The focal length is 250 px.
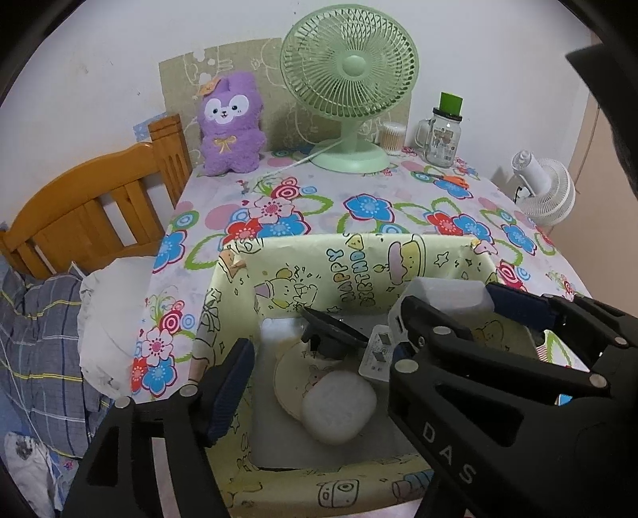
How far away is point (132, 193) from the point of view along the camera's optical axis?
0.448 metres

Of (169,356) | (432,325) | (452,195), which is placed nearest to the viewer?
(432,325)

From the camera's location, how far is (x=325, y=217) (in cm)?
33.9

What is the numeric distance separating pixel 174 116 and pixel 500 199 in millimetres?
728

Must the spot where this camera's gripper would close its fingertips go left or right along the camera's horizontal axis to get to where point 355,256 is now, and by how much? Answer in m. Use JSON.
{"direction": "right", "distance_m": 0.024}

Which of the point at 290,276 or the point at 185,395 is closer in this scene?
the point at 185,395

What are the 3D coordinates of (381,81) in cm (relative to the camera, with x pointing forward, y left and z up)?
(27.4, -9.0, 29.9)

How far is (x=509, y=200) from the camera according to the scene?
1.405 ft

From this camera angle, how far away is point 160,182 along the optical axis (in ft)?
1.578

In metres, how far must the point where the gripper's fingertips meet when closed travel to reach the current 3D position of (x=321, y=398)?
0.046

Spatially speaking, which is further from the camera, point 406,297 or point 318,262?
point 318,262

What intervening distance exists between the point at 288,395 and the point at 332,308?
0.263 ft

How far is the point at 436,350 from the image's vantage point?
0.244 ft

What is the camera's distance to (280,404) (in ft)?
0.560

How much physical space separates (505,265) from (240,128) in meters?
0.507

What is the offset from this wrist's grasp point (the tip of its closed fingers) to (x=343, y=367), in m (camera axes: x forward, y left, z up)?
(0.048, -0.017, -0.033)

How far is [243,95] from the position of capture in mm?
358

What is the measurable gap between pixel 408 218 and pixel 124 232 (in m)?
0.729

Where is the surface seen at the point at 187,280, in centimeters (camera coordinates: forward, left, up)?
(26.1, 15.9, -0.2)

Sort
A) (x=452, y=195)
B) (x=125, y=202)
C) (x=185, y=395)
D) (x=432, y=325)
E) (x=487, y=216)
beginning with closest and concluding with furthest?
1. (x=185, y=395)
2. (x=432, y=325)
3. (x=487, y=216)
4. (x=452, y=195)
5. (x=125, y=202)

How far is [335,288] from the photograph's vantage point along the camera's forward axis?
0.187 meters

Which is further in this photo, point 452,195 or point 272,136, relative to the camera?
point 272,136

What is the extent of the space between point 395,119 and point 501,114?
0.427 m

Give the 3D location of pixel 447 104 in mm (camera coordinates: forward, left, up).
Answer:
(386, -278, 384)

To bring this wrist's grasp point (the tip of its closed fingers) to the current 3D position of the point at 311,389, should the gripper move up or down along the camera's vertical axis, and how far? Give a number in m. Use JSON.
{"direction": "down", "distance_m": 0.041}

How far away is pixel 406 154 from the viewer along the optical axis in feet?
1.735

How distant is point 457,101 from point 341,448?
0.629 meters
